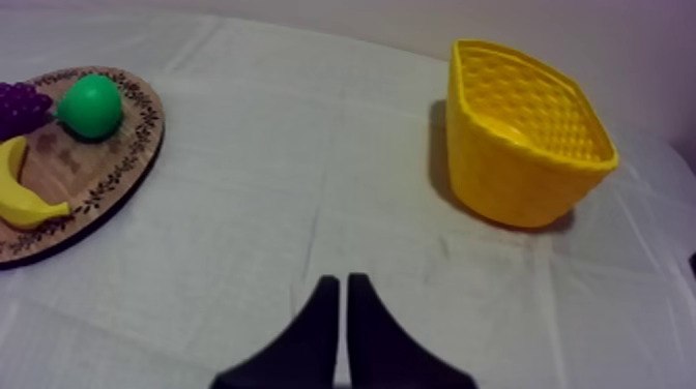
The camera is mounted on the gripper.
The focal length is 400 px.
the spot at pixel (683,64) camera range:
0.552 m
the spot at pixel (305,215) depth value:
0.344 m
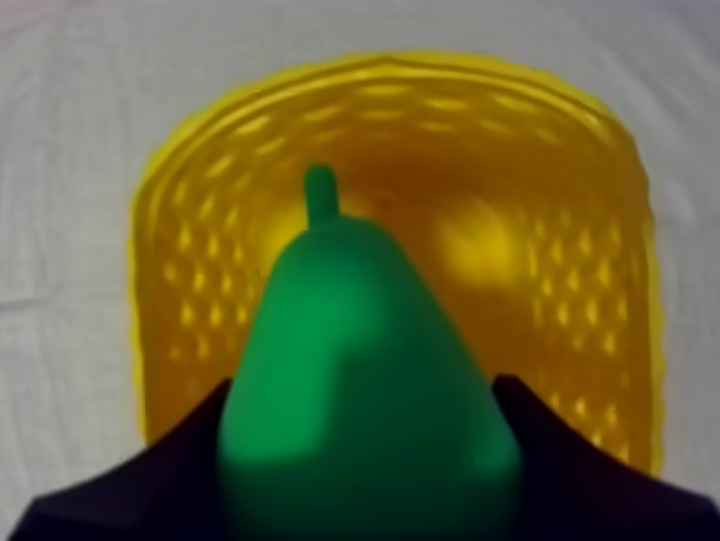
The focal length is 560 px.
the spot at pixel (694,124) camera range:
0.272 m
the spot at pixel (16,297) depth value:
0.285 m
